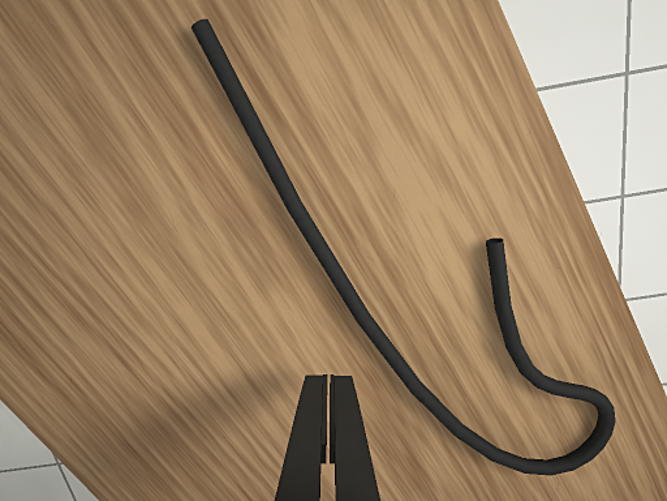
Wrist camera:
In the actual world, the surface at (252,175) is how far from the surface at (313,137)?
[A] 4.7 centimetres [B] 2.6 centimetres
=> [B] 2.6 centimetres
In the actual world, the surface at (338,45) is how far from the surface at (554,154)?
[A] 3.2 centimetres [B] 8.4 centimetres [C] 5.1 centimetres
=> [B] 8.4 centimetres
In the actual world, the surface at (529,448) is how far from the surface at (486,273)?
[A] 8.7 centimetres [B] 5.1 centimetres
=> [A] 8.7 centimetres
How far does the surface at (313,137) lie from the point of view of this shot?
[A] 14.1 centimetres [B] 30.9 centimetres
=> [A] 14.1 centimetres
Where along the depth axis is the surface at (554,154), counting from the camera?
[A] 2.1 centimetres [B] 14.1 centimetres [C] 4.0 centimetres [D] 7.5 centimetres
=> [B] 14.1 centimetres
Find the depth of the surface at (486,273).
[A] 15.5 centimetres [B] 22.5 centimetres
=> [A] 15.5 centimetres
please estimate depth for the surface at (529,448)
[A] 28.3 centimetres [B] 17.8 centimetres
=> [B] 17.8 centimetres
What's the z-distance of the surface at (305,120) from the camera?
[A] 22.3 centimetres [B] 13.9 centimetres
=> [B] 13.9 centimetres
